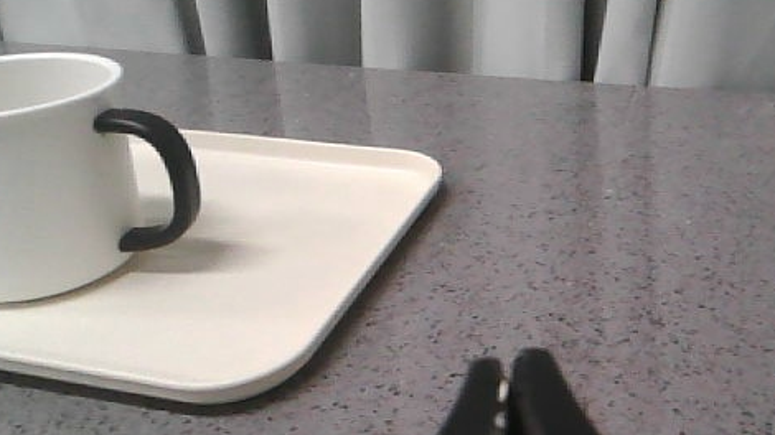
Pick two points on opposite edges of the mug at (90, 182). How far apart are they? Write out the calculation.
Actual span: about 10.4 cm
Opposite edges: (90, 55), (90, 280)
Apparent span = 280 - 55 = 225 px
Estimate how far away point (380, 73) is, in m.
0.66
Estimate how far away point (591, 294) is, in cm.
35.7
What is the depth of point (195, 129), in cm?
54.5
